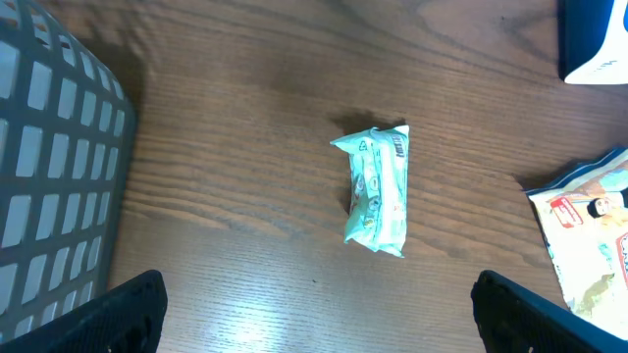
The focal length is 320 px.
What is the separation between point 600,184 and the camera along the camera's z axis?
0.333 meters

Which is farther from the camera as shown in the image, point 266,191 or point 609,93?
point 609,93

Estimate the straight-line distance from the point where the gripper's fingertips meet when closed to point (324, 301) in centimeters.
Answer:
23.5

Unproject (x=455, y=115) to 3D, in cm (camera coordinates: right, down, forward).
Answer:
(14.5, -6.5, 33.1)

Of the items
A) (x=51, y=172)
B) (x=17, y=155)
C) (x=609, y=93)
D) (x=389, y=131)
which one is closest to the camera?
(x=17, y=155)

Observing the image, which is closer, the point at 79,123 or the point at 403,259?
the point at 79,123

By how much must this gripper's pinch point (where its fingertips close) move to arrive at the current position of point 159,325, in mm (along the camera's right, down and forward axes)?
(-47, 11, 0)

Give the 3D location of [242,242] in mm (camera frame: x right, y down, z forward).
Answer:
(-72, 64, 311)

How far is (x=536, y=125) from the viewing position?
0.336 m

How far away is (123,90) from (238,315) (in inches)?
9.33

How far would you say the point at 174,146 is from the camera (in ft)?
1.026

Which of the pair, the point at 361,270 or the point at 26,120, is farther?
the point at 361,270

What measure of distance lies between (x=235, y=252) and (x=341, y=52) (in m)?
0.229

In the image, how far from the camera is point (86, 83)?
0.213 metres

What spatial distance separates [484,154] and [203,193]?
289 millimetres

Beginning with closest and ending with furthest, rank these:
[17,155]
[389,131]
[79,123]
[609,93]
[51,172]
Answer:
[17,155] < [51,172] < [79,123] < [389,131] < [609,93]

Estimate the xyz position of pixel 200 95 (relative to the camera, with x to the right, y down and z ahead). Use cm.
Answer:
(-11.6, -8.1, 31.7)

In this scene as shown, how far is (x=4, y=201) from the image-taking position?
15.5 cm

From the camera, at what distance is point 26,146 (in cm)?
16.5

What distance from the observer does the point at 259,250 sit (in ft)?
1.023

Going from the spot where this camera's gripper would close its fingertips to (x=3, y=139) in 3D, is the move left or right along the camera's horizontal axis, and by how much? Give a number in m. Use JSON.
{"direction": "left", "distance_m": 0.147}

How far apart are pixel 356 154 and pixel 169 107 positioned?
0.191 m

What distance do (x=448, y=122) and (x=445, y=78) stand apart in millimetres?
46

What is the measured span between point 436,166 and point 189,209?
0.251 m

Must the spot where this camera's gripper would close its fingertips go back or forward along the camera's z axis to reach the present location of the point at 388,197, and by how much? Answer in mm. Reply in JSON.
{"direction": "forward", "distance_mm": 185}

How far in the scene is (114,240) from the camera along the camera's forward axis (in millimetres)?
303

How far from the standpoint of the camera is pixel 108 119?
25.2 cm
